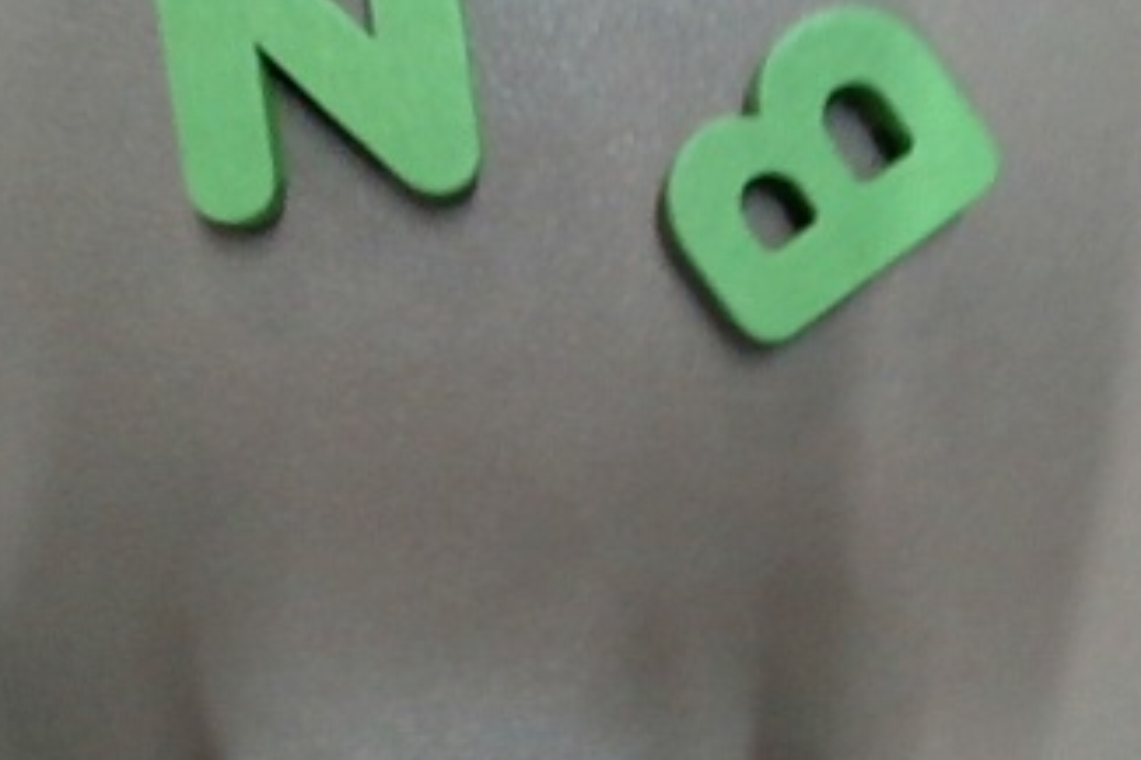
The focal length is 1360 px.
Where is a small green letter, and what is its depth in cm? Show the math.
Pixel: (855, 61)
Edge pixels: (688, 259), (944, 70)
Apparent size = sqrt((944 - 688)^2 + (259 - 70)^2) = 318 px
Physical size: about 3.2 cm
Distance from the camera = focal length * physical size / apparent size = 1360 * 3.2 / 318 = 13.7 cm
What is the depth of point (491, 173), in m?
0.141
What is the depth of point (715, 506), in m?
0.147
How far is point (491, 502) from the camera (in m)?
0.145
